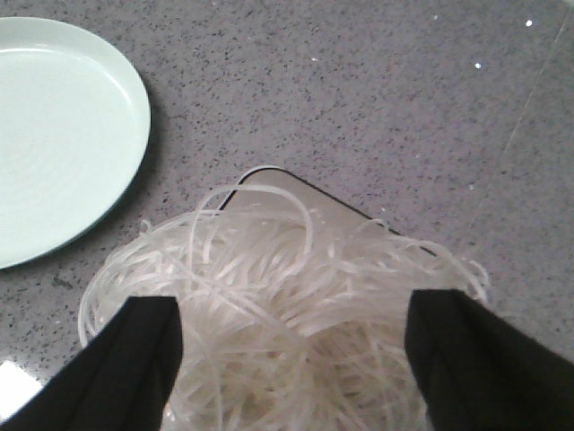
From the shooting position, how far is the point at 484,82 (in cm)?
34.6

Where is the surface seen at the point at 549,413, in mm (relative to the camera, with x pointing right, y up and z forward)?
(39, -30, 65)

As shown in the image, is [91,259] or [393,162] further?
[393,162]

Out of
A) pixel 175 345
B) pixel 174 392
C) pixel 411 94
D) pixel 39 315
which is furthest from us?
pixel 411 94

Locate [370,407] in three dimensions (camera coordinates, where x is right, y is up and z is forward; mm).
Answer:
(35, -81, 178)

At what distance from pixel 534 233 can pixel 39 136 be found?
1.078 feet

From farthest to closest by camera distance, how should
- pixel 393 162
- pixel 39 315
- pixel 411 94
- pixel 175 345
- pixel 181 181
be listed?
1. pixel 411 94
2. pixel 393 162
3. pixel 181 181
4. pixel 39 315
5. pixel 175 345

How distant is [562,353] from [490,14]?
0.906 ft

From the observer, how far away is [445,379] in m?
0.085

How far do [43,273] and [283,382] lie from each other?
0.533ft

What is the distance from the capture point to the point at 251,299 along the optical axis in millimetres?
177

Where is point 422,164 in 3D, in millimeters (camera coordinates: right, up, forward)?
(96, 28, 308)

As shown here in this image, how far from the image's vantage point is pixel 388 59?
348mm

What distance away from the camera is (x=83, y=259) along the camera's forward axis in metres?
0.258

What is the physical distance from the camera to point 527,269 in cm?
28.1

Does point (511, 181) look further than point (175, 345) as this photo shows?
Yes

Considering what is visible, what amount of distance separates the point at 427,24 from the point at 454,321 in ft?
1.102

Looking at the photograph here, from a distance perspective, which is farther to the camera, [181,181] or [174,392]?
[181,181]

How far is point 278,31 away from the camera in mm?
350

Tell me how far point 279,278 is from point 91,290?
0.407 ft

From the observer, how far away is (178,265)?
18.2cm

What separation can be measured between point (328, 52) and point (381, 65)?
0.042 meters

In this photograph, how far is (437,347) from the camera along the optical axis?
0.291 ft
